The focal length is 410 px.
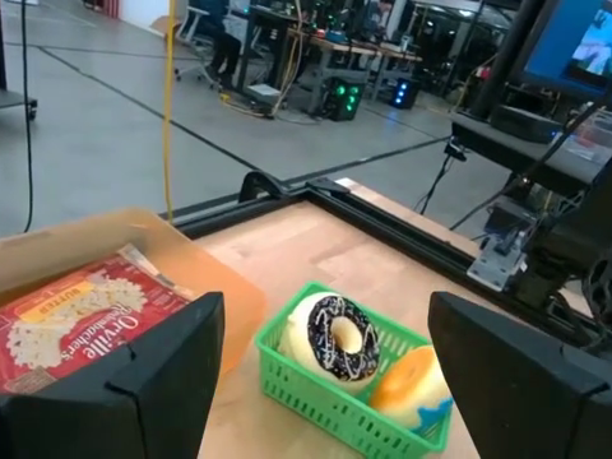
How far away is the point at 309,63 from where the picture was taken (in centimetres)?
500.3

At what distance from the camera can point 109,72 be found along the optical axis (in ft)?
13.88

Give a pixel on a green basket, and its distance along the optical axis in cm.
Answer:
[316, 398], 31.1 cm

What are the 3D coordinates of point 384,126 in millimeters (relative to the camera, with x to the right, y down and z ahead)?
(987, -1302, 5306)

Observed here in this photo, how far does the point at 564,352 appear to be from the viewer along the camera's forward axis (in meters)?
0.07

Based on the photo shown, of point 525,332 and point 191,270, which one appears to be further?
point 191,270

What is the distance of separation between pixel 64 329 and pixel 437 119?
6425 mm

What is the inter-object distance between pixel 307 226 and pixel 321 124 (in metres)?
4.22

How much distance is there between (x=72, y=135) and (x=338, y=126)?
2.90 metres

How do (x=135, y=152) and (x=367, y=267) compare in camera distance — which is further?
(x=135, y=152)

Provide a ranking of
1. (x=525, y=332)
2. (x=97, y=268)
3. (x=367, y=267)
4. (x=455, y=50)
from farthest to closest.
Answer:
(x=455, y=50) → (x=367, y=267) → (x=97, y=268) → (x=525, y=332)

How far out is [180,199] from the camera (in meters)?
2.41

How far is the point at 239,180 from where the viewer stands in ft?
9.40

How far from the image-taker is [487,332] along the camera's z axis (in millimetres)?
83

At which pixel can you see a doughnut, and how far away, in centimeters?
(338, 338), 32.5 centimeters

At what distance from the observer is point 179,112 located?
3.74m

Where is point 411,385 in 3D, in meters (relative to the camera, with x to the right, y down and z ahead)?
(0.078, 0.116, 0.309)

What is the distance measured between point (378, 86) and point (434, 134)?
1.16 meters

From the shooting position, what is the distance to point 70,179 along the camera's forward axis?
2259 mm
